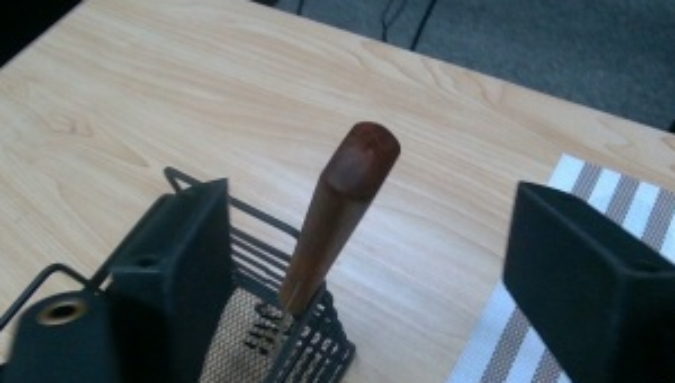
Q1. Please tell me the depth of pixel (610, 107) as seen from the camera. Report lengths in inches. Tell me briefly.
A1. Pixel (610, 107) is at a depth of 42.5 in.

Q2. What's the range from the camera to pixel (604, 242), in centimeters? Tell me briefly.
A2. The camera sees pixel (604, 242) at a depth of 7.6 cm.

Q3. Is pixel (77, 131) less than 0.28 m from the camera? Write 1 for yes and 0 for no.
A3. 0

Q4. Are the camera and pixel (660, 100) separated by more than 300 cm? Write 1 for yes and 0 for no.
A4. 0

